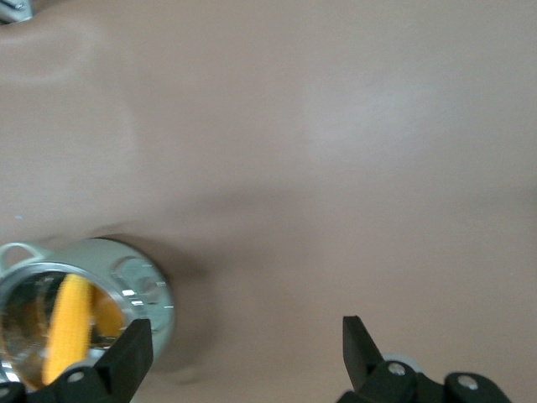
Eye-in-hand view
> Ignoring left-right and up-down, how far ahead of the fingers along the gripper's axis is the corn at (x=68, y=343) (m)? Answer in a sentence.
Ignoring sideways offset, the corn at (x=68, y=343) is ahead of the fingertips along the tool axis by 0.268 meters.
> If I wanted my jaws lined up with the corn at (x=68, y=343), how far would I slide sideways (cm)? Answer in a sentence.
To line the gripper up with the corn at (x=68, y=343), it needs to move 26.8 centimeters to the left.
